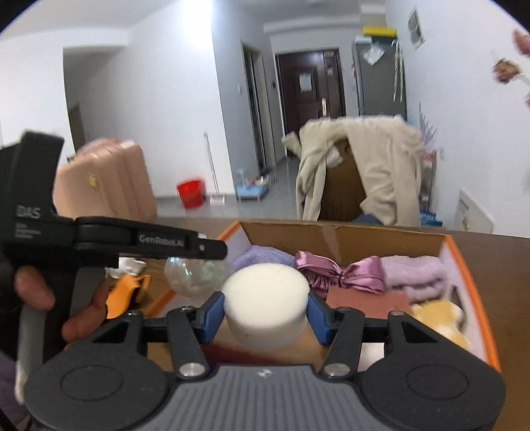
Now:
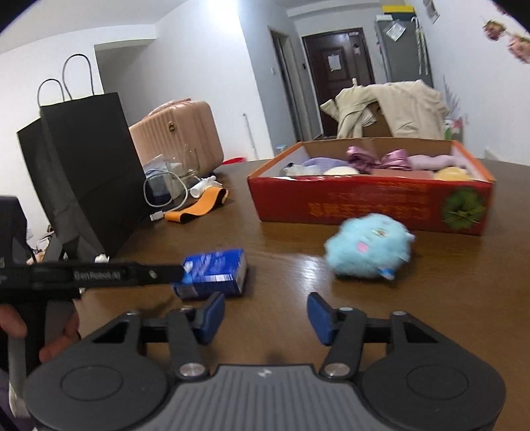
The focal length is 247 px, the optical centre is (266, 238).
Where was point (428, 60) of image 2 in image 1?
[404, 86]
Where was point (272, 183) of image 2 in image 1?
hidden
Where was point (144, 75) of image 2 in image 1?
[111, 83]
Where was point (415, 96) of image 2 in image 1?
[392, 135]
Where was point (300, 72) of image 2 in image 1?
[269, 91]
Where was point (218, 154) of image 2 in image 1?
[149, 211]
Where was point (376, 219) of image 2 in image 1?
out of view
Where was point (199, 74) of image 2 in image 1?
[164, 87]
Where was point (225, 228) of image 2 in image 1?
hidden
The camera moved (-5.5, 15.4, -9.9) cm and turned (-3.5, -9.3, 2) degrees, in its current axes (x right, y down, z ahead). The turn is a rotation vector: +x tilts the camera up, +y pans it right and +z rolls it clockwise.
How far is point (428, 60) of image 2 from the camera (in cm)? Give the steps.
Match in image 1: (404, 86)
Lens distortion: too large to triangulate
Depth by eye ≈ 171.4 cm
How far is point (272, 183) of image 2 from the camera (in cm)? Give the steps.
Match in image 1: hidden, so can't triangulate
Depth by eye ≈ 32.0 cm
